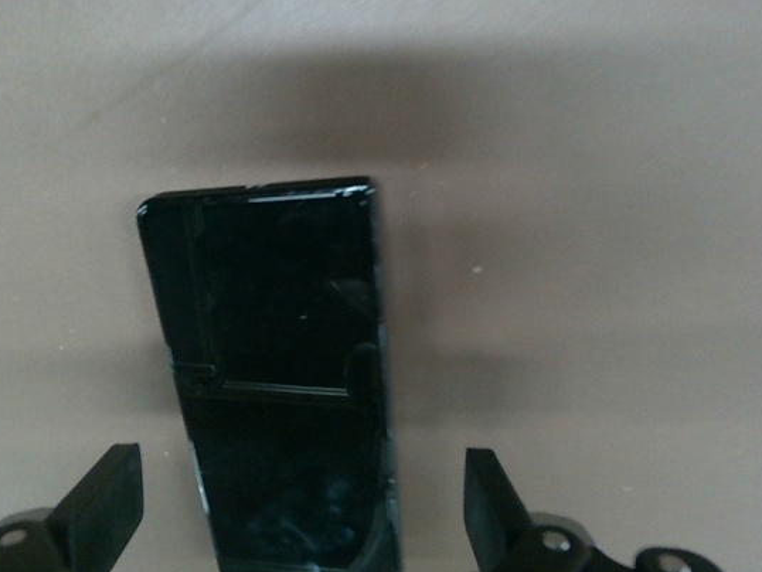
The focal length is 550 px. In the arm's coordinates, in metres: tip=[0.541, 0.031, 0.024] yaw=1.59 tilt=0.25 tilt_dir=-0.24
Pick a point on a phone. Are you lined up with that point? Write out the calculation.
Phone: at (278, 388)
Going straight down, the gripper lands at: (316, 418)
Error right in the image ~ -0.013 m
Error up in the image ~ 0.011 m
Image right, in the arm's axes = (cos(yaw), sin(yaw)) = (cos(1.59), sin(1.59)) = (-0.019, 1.000)
Image up, in the arm's axes = (-sin(yaw), cos(yaw)) = (-1.000, -0.019)
Move = error right * image right + error up * image up = -0.013 * (-0.019, 1.000) + 0.011 * (-1.000, -0.019) = (-0.011, -0.013) m
Target = tip + move = (0.541, 0.031) + (-0.011, -0.013) = (0.530, 0.018) m
Length of the move = sqrt((-0.011)**2 + (-0.013)**2) = 0.017 m
Lined up (within 0.02 m)? 0.017 < 0.02, so yes
